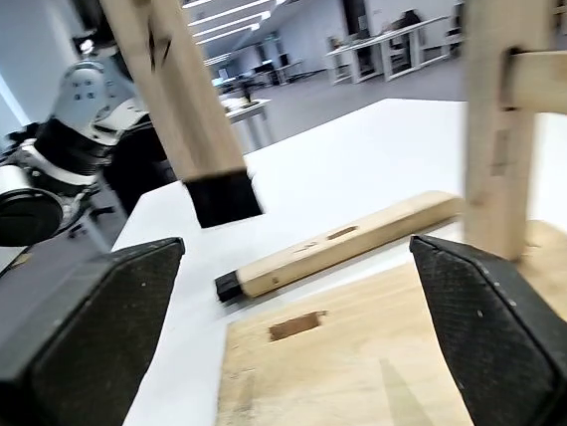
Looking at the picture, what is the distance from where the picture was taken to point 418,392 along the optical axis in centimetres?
14.1

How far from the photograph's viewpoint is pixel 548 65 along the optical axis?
0.127 meters

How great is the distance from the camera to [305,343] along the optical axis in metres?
0.190

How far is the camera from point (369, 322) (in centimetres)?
18.6

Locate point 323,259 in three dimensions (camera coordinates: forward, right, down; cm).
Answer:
(27.5, 3.7, 4.3)

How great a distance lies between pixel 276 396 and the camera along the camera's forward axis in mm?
166

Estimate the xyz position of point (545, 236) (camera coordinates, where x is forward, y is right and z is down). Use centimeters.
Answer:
(20.0, 17.8, 1.6)

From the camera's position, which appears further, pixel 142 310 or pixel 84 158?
pixel 84 158

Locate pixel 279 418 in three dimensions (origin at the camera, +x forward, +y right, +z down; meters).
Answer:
(0.155, -0.002, 0.109)

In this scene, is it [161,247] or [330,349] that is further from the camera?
[330,349]

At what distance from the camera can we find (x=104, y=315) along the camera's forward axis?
63 mm

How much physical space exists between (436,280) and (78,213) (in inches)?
15.74

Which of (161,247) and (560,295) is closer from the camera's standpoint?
(161,247)

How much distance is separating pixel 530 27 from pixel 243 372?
23.8 centimetres

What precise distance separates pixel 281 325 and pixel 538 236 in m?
0.188

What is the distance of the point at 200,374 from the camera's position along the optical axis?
0.224 metres

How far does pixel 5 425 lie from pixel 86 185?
1.166 feet

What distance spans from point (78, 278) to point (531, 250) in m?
0.243

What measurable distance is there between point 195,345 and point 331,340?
131 millimetres

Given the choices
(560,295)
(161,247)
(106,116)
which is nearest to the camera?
(161,247)

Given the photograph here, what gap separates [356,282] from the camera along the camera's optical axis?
22.1 cm

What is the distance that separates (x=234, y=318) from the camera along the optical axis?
0.267 meters

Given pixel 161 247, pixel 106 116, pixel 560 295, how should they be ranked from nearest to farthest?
pixel 161 247 → pixel 560 295 → pixel 106 116
